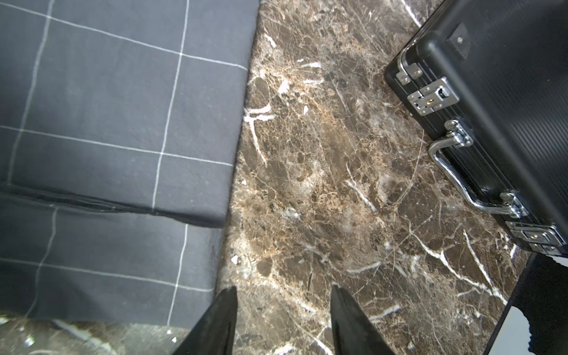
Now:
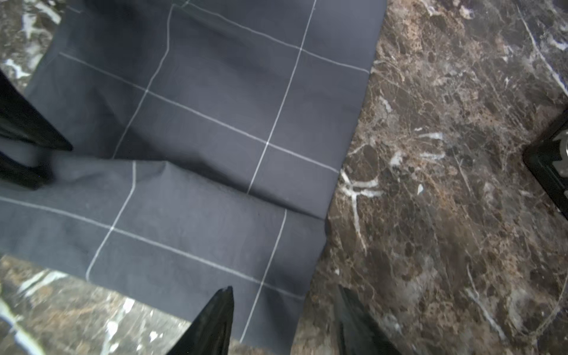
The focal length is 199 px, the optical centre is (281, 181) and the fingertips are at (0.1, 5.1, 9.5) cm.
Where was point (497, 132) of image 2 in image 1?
[364, 58]
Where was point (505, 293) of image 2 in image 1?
[375, 179]
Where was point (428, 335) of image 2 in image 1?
[320, 217]
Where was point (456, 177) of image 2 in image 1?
[334, 97]
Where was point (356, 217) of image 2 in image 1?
[255, 138]
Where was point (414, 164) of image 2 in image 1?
[299, 90]
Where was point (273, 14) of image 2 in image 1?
out of view
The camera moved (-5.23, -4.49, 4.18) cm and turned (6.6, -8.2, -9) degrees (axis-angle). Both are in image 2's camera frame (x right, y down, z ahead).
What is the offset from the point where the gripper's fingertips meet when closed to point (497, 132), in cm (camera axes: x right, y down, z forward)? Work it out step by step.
Match in image 1: (364, 58)
Lens distortion: small
Corrected for the turn = (364, 58) rotated by (-6.6, 8.2, 9) degrees = (411, 96)
Disparity in x = 411 - 497 = -86 px
Pixels from centre = 411 - 281 = 130 px
Depth = (focal length * move right - pixels from centre * move ahead) / disparity = (199 * (-5.23) - 130 * 4.18) / (-86) = (-1040.77 - 543.4) / (-86) = -1584.17 / (-86) = 18.4 cm
Right of the camera ≈ 20.1 cm
Down from the camera ≈ -4.3 cm
Offset = (right, down, depth) - fingertips = (20.1, -4.3, 18.4) - (0.1, 5.1, 9.5) = (20.0, -9.4, 8.9) cm
Between the fingers? no
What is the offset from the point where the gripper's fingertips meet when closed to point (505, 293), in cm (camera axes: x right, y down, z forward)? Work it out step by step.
Match in image 1: (375, 179)
Lens distortion: small
Corrected for the turn = (375, 179) rotated by (-6.6, 8.2, 9) degrees = (411, 221)
Disparity in x = 411 - 505 = -94 px
Pixels from centre = 411 - 281 = 130 px
Depth = (focal length * move right - pixels from centre * move ahead) / disparity = (199 * (-5.23) - 130 * 4.18) / (-94) = (-1040.77 - 543.4) / (-94) = -1584.17 / (-94) = 16.9 cm
Right of the camera ≈ 19.2 cm
Down from the camera ≈ 8.9 cm
Offset = (right, down, depth) - fingertips = (19.2, 8.9, 16.9) - (0.1, 5.1, 9.5) = (19.1, 3.8, 7.4) cm
Between the fingers? no
